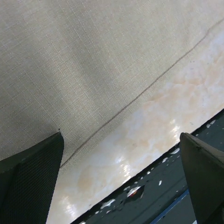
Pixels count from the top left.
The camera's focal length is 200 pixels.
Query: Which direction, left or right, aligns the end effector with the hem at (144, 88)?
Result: right
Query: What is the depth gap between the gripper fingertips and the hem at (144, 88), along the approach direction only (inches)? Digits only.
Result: 2.2
